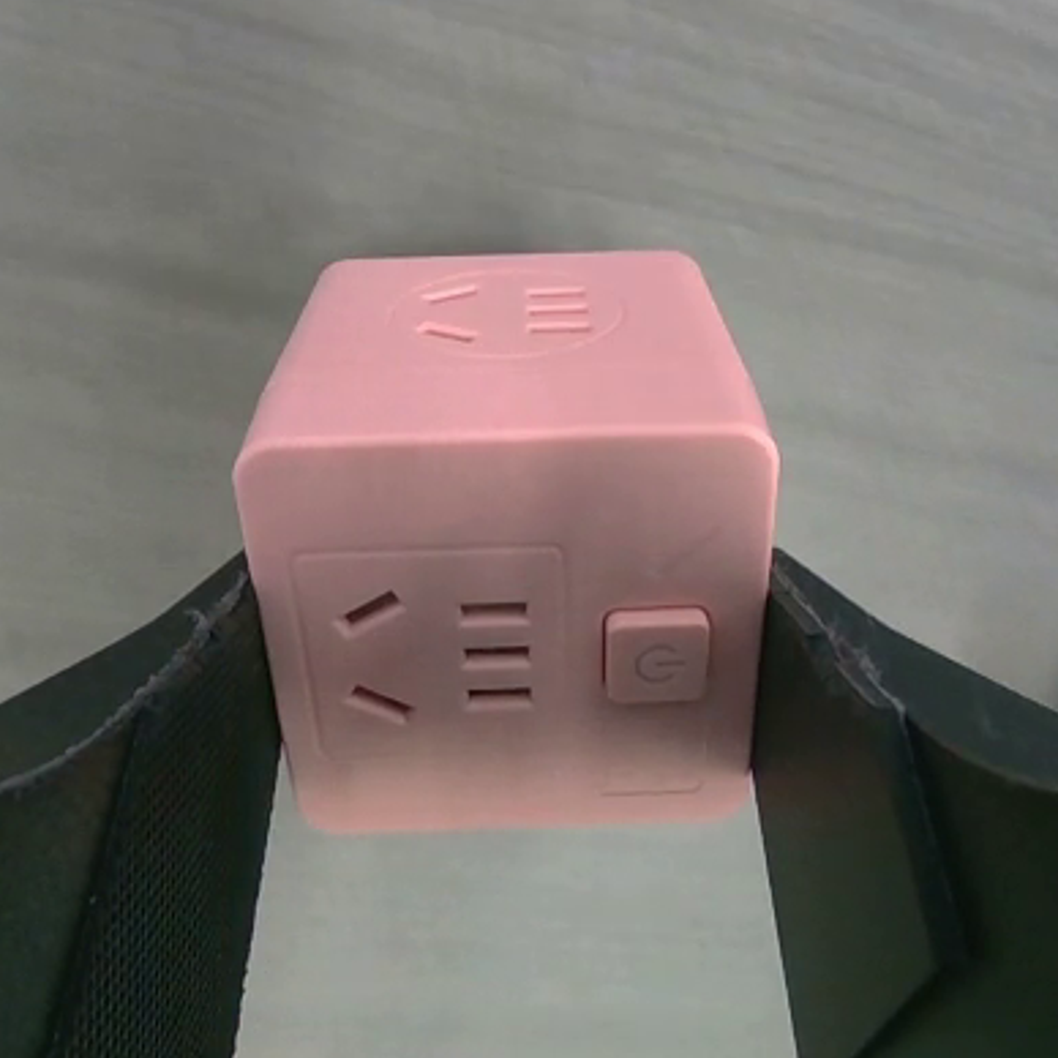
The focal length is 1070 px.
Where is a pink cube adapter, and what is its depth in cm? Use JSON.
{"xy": [508, 470], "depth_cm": 11.0}
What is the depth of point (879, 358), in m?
0.22
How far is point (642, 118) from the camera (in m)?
0.21
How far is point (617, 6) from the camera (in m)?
0.20
